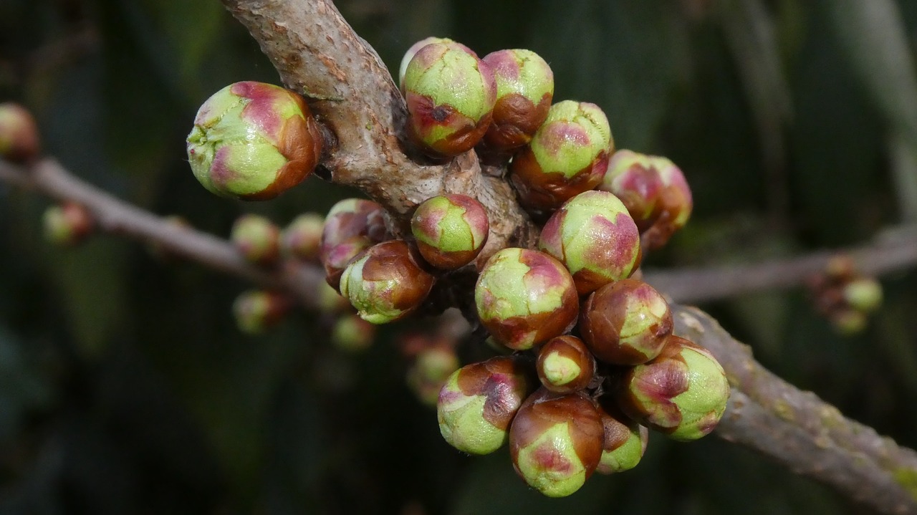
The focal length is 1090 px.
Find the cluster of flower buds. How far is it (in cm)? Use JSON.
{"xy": [562, 283], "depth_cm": 5.4}
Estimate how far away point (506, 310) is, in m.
0.054
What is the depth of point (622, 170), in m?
0.064
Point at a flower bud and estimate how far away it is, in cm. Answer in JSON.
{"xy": [253, 141], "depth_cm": 5.1}
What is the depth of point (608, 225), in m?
0.056
